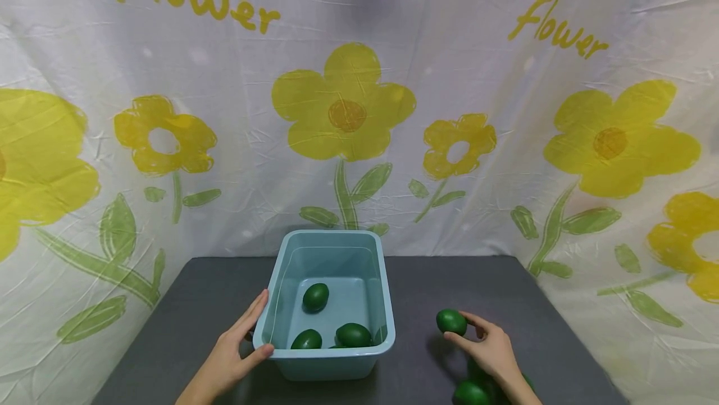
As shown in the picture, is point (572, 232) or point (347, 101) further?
point (572, 232)

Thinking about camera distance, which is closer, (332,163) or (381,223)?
(332,163)

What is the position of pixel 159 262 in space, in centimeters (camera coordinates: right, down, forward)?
(-47.2, 15.0, 62.0)

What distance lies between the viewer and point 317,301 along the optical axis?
0.643 meters

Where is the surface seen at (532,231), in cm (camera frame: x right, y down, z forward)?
(47.6, 9.0, 76.9)

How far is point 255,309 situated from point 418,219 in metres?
0.468

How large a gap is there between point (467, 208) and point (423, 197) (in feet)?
0.473

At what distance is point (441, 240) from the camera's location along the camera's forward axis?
81.9 cm

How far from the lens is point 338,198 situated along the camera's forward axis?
682mm

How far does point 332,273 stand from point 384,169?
1.128 feet

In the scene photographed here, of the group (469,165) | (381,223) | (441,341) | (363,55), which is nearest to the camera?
(363,55)

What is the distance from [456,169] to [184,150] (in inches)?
23.59

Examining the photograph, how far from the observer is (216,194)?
2.113ft

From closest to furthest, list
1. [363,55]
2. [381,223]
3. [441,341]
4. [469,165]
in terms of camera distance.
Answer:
[363,55]
[441,341]
[469,165]
[381,223]

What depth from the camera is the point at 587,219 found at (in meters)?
0.627

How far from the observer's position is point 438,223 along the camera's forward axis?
77.5 centimetres

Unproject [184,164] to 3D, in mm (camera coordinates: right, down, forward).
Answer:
(-385, -91, 575)

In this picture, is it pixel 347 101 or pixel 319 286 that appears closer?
pixel 347 101

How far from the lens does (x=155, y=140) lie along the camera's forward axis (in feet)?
1.740

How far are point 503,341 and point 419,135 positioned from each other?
0.471 meters

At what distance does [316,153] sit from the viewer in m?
0.579

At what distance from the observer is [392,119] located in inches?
21.84

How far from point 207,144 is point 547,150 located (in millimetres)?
771
